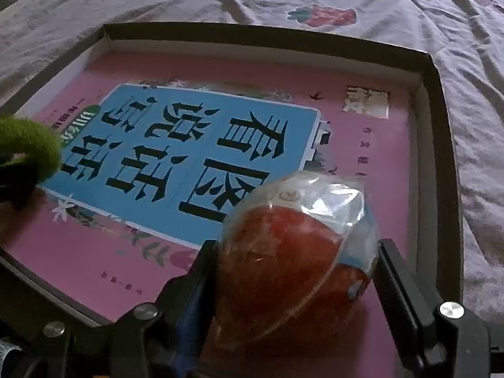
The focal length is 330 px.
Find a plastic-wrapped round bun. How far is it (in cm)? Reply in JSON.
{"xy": [299, 245], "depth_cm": 8.6}
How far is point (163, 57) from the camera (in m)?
0.26
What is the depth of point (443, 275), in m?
0.11
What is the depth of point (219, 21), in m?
0.31
